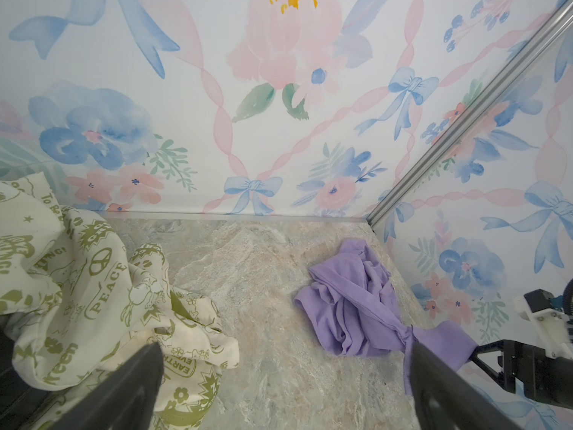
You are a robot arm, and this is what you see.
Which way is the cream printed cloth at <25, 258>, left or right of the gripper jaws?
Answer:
Left
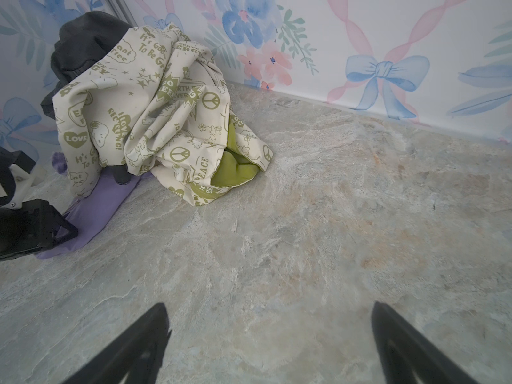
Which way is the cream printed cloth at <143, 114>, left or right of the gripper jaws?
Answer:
Left
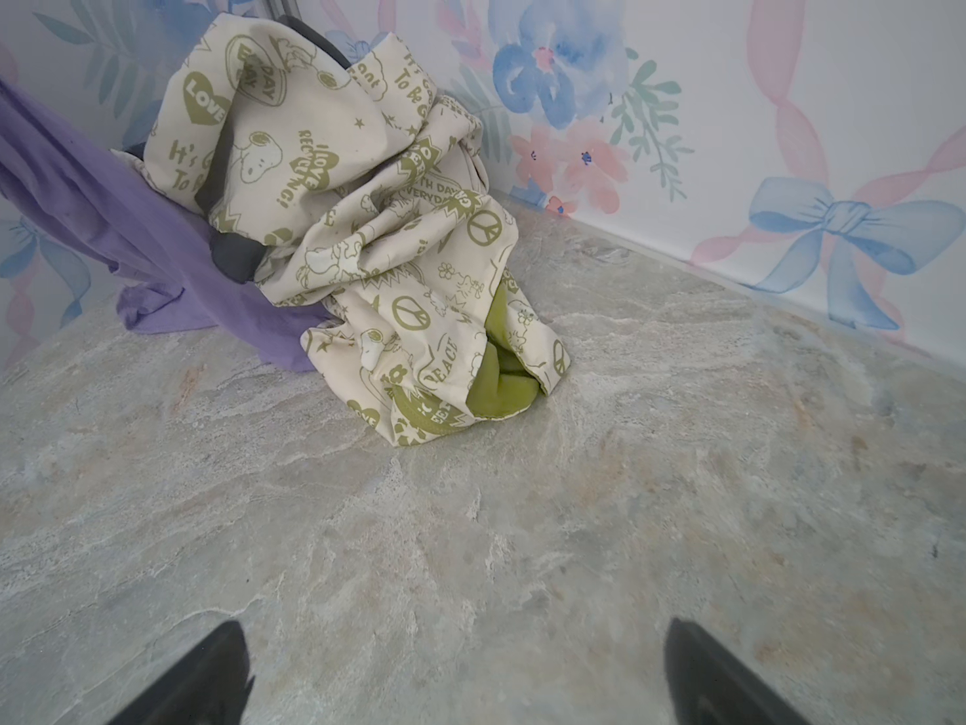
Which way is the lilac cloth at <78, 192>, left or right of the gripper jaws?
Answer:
Left
